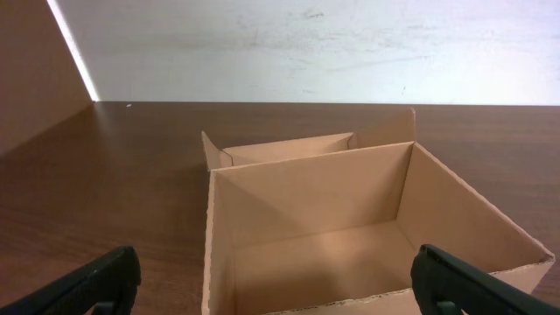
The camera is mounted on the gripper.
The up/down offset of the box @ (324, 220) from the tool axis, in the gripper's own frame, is 4.5 inches down.
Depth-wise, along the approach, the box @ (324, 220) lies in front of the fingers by 6.6 inches.
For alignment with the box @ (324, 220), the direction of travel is right.
